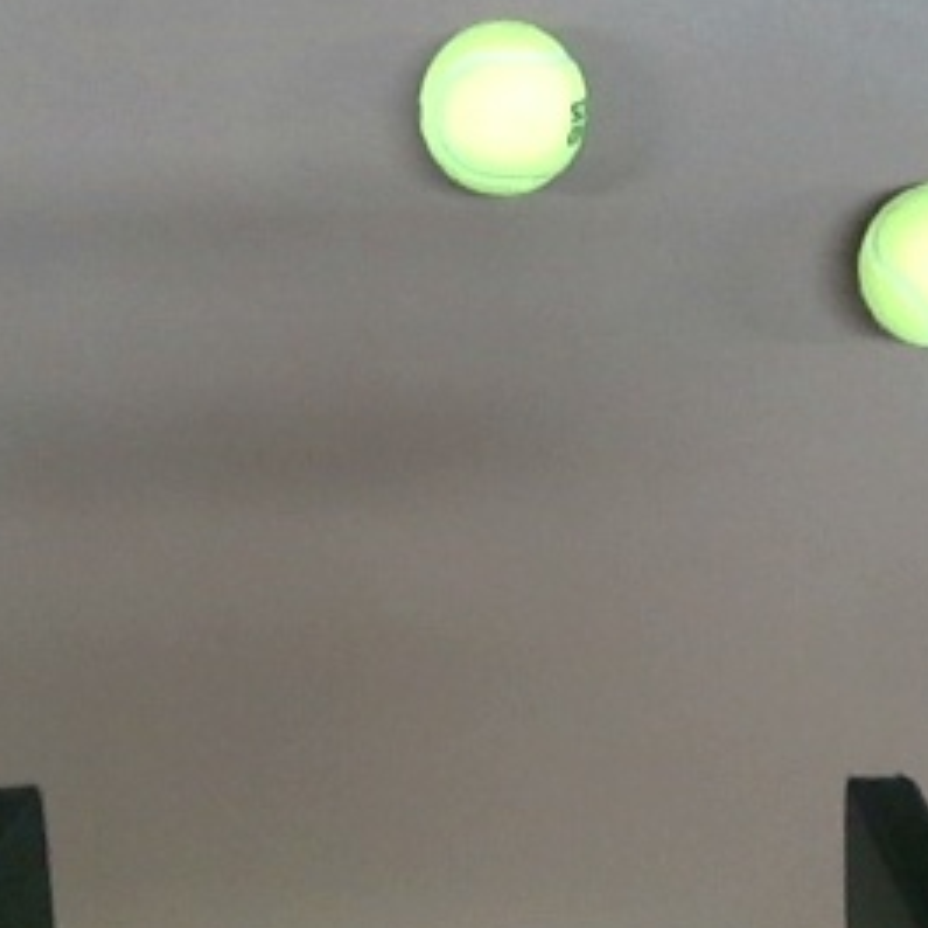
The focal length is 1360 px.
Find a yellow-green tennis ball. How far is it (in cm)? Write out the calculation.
Location: (502, 92)
Edges: (504, 22), (504, 194)
Size in the image = 194 - 22 = 172 px
True size ≈ 6.7 cm
Distance from the camera = focal length · true size / size in the image = 1360 · 6.7 / 172 = 53.0 cm
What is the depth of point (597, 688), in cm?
63.3
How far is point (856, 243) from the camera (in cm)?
58.3
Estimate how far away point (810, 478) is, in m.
0.607
